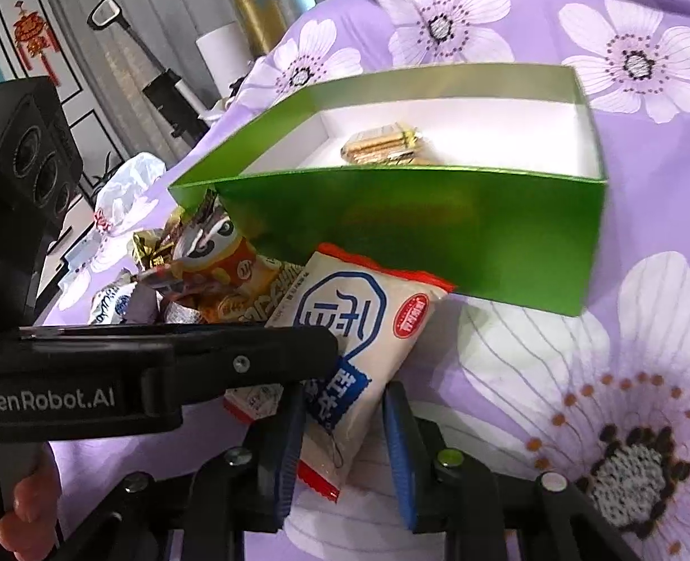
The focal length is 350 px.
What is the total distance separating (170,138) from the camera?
5.542ft

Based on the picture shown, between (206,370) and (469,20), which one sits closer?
(206,370)

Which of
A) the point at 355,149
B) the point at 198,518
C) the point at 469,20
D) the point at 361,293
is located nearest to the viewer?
the point at 198,518

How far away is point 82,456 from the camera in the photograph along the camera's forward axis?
0.151m

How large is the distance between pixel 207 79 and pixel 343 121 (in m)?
1.304

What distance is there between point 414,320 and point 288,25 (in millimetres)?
1156

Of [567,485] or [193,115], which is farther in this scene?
[193,115]

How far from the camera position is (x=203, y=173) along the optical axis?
0.251 m

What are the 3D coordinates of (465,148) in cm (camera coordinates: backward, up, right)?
(-26.4, 11.3, 10.1)

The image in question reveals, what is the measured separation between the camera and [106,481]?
0.441 feet

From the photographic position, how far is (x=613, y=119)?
0.246 meters

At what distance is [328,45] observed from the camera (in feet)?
1.746

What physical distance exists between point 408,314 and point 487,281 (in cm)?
5.2

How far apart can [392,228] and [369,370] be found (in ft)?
0.222

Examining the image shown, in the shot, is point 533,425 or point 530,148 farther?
point 530,148

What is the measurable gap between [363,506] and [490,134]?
0.973 feet

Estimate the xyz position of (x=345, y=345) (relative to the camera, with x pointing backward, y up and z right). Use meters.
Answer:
(-0.121, -0.023, 0.000)

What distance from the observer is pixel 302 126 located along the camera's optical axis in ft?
1.092

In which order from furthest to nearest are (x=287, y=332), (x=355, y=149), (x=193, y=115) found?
(x=193, y=115)
(x=355, y=149)
(x=287, y=332)

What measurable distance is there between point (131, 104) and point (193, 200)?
207.6 cm

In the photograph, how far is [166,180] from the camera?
18.50 inches

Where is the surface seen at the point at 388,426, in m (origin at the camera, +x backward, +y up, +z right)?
(-0.099, -0.045, 0.013)

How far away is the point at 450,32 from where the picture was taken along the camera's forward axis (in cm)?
40.2
